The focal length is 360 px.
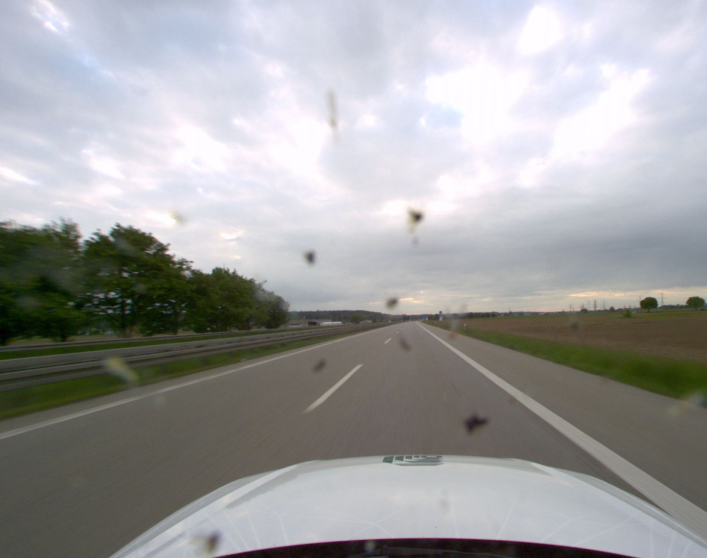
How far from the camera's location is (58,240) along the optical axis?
37.1 m

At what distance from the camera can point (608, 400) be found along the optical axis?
19.3 feet

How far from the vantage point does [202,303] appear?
48.9m

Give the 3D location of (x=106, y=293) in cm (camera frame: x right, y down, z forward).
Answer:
(-2171, 156, 3668)

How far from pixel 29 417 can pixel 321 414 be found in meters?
4.95

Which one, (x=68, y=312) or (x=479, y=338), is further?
(x=68, y=312)

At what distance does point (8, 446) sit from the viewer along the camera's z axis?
5.30 metres

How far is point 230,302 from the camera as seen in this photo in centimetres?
5462

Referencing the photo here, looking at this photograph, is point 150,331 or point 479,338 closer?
point 479,338

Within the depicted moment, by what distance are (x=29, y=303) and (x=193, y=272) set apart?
1976 cm

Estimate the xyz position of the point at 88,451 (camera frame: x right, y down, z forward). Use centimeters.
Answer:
(-321, 212, 485)

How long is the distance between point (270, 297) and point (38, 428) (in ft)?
241

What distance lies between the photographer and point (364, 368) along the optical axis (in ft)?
38.6

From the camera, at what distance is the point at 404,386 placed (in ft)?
26.8

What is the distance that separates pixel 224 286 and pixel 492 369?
161 feet

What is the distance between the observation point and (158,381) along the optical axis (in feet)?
33.5

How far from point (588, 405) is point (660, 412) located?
104 centimetres

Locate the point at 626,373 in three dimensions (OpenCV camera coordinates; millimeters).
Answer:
(6711, 2251, 7872)

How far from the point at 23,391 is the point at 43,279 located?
95.6ft

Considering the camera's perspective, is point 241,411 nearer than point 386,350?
Yes

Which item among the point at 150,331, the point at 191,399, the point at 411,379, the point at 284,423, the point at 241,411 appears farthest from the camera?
the point at 150,331

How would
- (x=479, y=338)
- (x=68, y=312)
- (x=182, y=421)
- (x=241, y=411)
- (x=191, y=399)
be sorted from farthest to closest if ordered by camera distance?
(x=68, y=312), (x=479, y=338), (x=191, y=399), (x=241, y=411), (x=182, y=421)

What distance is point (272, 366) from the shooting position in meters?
13.2
